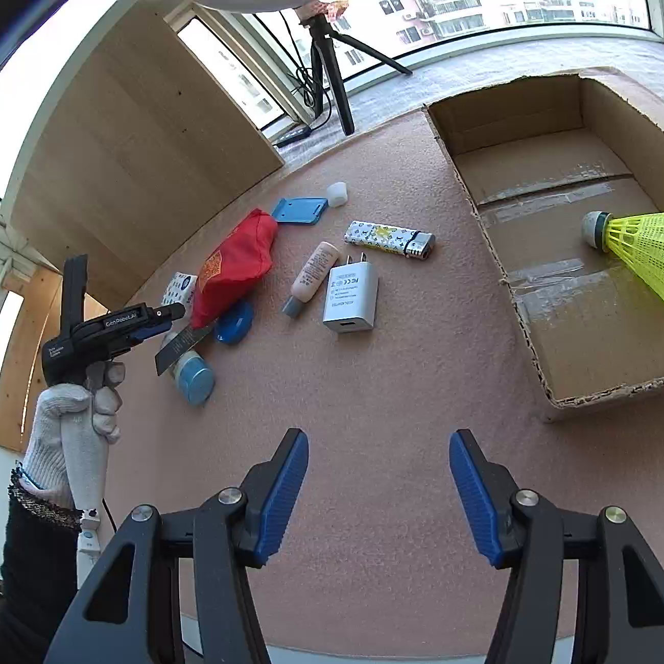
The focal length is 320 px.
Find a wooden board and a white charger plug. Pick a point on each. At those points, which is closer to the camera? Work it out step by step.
Wooden board: pixel (178, 137), depth: about 31.3 cm
White charger plug: pixel (354, 282), depth: about 22.5 cm
Comparison: 22.5 < 31.3
Closer to the camera: white charger plug
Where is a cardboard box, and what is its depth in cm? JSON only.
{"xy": [539, 153], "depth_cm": 21.2}
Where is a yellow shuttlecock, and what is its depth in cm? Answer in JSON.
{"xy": [638, 250], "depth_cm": 12.7}
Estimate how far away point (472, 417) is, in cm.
18.2
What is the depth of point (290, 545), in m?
0.203
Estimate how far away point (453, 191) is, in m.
0.243
